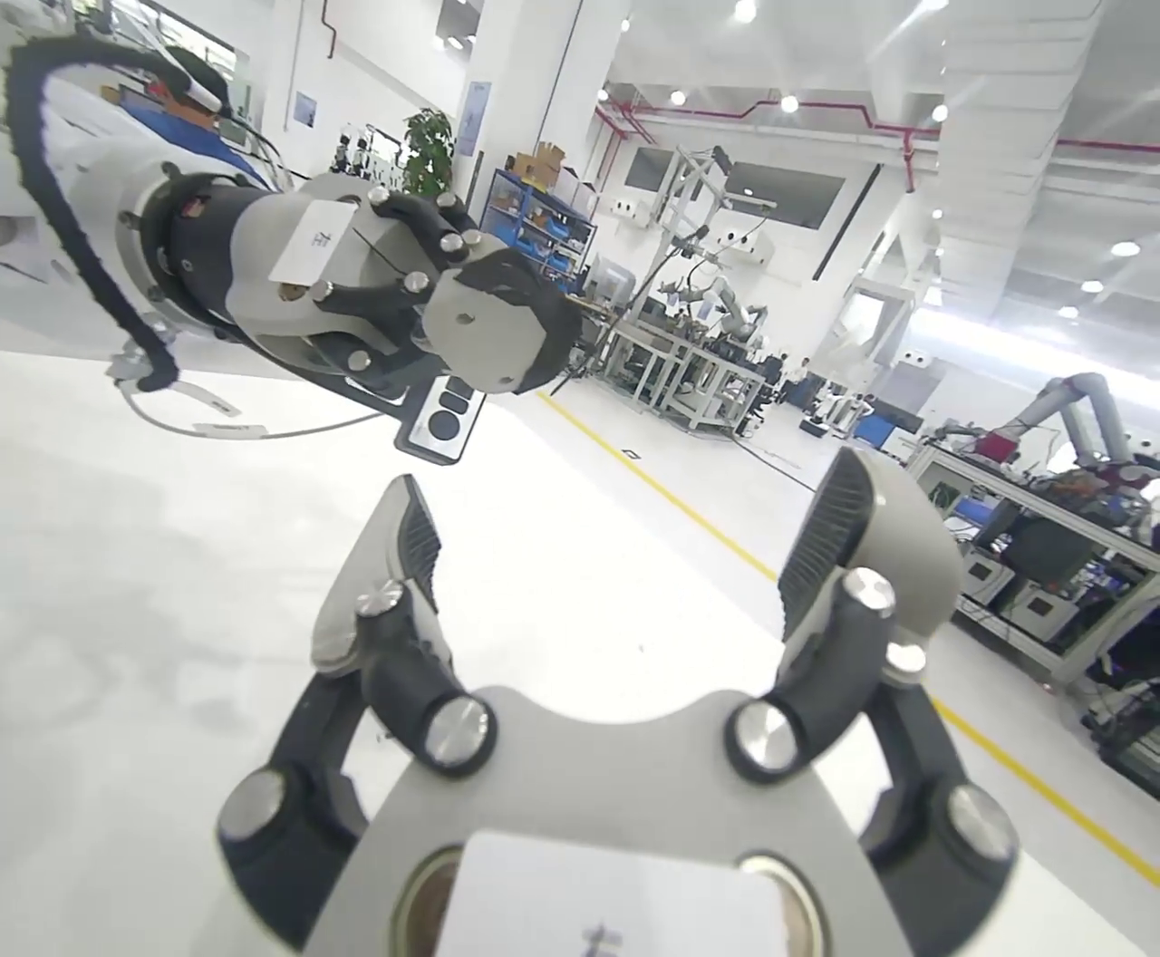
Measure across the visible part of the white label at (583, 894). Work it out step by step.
True size ≈ 3.6 cm
Opposite edges: (450, 894), (782, 894)
Size in the image = 782 − 450 = 332 px
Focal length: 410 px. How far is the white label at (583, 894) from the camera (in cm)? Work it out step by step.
Distance from the camera = focal length × true size / size in the image = 410 × 3.6 / 332 = 4.4 cm
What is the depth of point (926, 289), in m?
5.749
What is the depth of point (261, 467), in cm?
37.6
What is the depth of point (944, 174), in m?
4.758
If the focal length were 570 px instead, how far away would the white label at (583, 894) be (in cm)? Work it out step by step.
Distance from the camera = focal length × true size / size in the image = 570 × 3.6 / 332 = 6.2 cm
